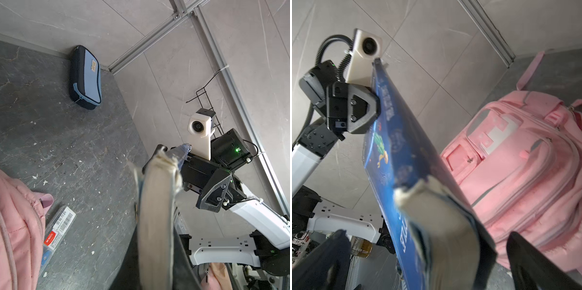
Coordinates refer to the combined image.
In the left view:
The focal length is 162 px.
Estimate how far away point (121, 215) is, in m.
0.536
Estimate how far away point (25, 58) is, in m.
0.446
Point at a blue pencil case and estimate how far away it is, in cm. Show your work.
Position in the image: (87, 77)
Endpoints: (83, 46), (86, 108)
Size in the image = sqrt((86 - 83)^2 + (108 - 46)^2) = 62 px
Actual size ≈ 23.5 cm
Depth = focal length * actual size / size in the image = 162 * 23.5 / 62 = 61.4 cm
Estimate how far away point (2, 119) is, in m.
0.349
